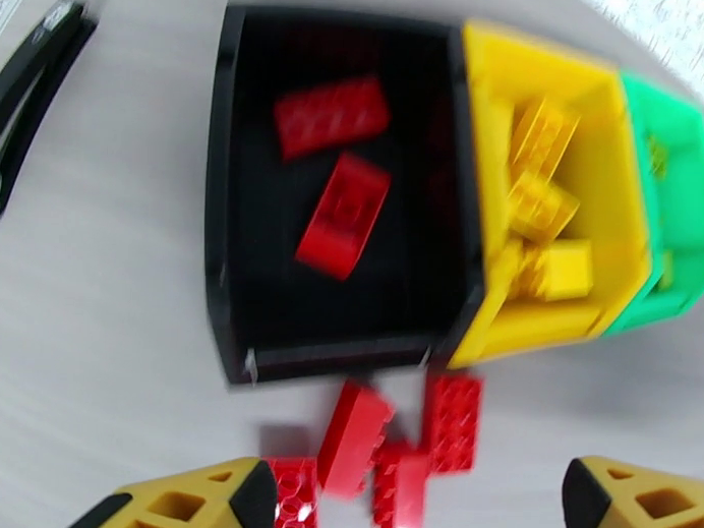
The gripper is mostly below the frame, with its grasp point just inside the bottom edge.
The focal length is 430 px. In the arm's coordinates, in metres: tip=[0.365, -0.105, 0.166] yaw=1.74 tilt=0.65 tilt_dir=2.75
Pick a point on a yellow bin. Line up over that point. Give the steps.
Yellow bin: pixel (525, 329)
Where the gripper would land: (302, 382)
Gap right in the image ≈ 0.117 m
Gap up in the image ≈ 0.033 m
Image right, in the arm's axes = (cos(yaw), sin(yaw)) = (cos(1.74), sin(1.74)) = (-0.168, 0.986)
Image up, in the arm's axes = (-sin(yaw), cos(yaw)) = (-0.986, -0.168)
Move = gap right * image right + gap up * image up = 0.117 * (-0.168, 0.986) + 0.033 * (-0.986, -0.168) = (-0.052, 0.110) m
Target = tip + move = (0.365, -0.105) + (-0.052, 0.110) = (0.313, 0.005) m
Distance to move = sqrt((-0.052)^2 + 0.110^2) = 0.122 m
Lined up before the move (within 0.02 m)? 0.122 >= 0.02, so no
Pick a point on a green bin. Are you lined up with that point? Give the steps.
Green bin: pixel (689, 289)
Where the gripper would land: (302, 382)
Gap right in the image ≈ 0.303 m
Gap up in the image ≈ 0.059 m
Image right, in the arm's axes = (cos(yaw), sin(yaw)) = (cos(1.74), sin(1.74)) = (-0.168, 0.986)
Image up, in the arm's axes = (-sin(yaw), cos(yaw)) = (-0.986, -0.168)
Move = gap right * image right + gap up * image up = 0.303 * (-0.168, 0.986) + 0.059 * (-0.986, -0.168) = (-0.109, 0.289) m
Target = tip + move = (0.365, -0.105) + (-0.109, 0.289) = (0.256, 0.184) m
Distance to move = sqrt((-0.109)^2 + 0.289^2) = 0.309 m
Lined up (within 0.02 m)? 0.309 >= 0.02, so no
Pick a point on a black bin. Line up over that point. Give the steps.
Black bin: pixel (218, 237)
Where the gripper would land: (302, 382)
Gap right in the image ≈ -0.047 m
Gap up in the image ≈ 0.069 m
Image right, in the arm's axes = (cos(yaw), sin(yaw)) = (cos(1.74), sin(1.74)) = (-0.168, 0.986)
Image up, in the arm's axes = (-sin(yaw), cos(yaw)) = (-0.986, -0.168)
Move = gap right * image right + gap up * image up = -0.047 * (-0.168, 0.986) + 0.069 * (-0.986, -0.168) = (-0.060, -0.058) m
Target = tip + move = (0.365, -0.105) + (-0.060, -0.058) = (0.305, -0.163) m
Distance to move = sqrt((-0.060)^2 + (-0.058)^2) = 0.083 m
Lined up before the move (within 0.02 m)? 0.083 >= 0.02, so no
